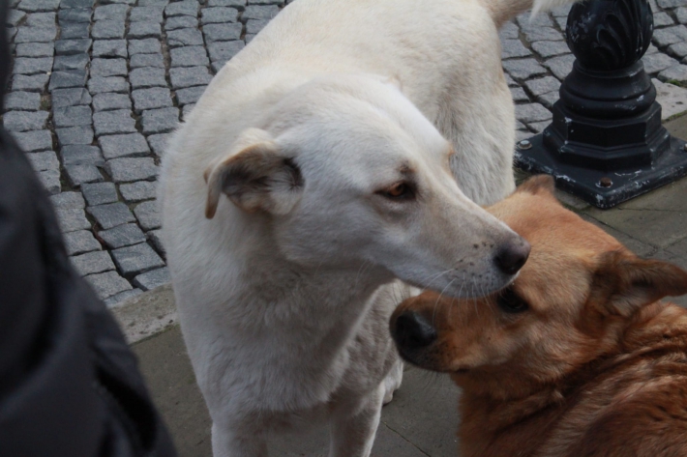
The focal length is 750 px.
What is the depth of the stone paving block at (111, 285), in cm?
420.3
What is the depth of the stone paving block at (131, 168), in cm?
508.2
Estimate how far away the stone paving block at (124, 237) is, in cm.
452.0
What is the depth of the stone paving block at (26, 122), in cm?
544.9
